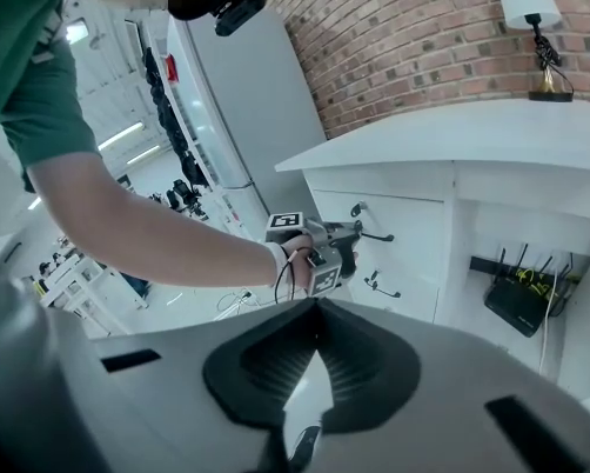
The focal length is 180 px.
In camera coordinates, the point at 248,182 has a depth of 715 mm.
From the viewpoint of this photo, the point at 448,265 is 228 mm away.
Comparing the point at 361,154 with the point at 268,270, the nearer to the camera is the point at 361,154.
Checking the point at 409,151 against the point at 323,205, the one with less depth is the point at 409,151.
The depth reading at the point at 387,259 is 353 mm.
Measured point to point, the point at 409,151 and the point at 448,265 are 214 mm apart.
